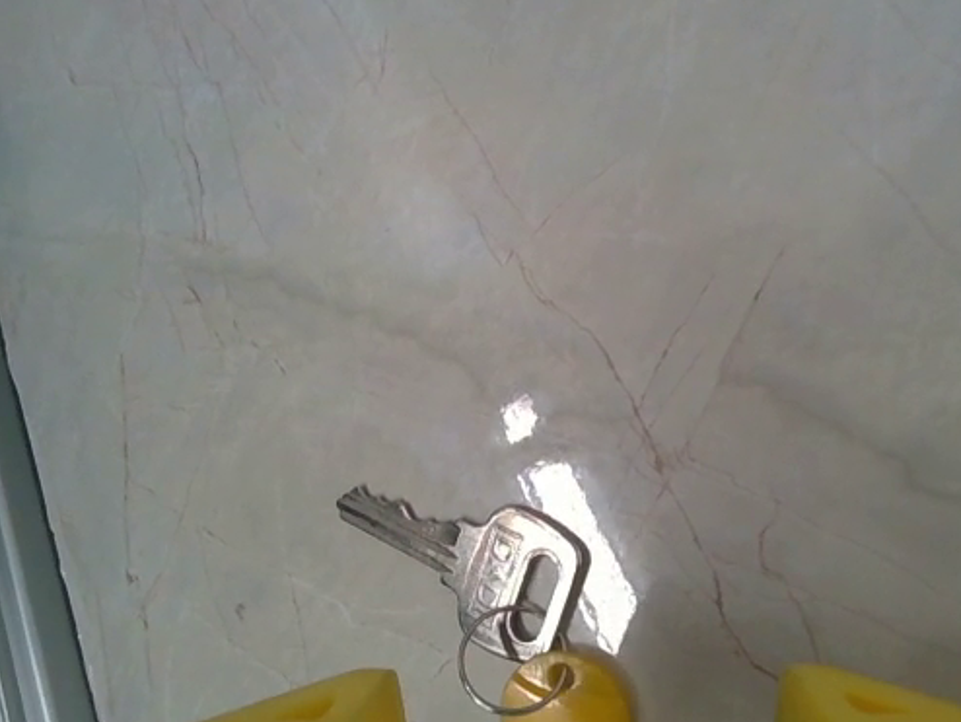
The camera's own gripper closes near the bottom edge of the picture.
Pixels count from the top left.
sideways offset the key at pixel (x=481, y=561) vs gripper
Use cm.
1.8 cm left

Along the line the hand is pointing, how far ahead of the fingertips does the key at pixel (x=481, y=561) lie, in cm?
4.0 cm

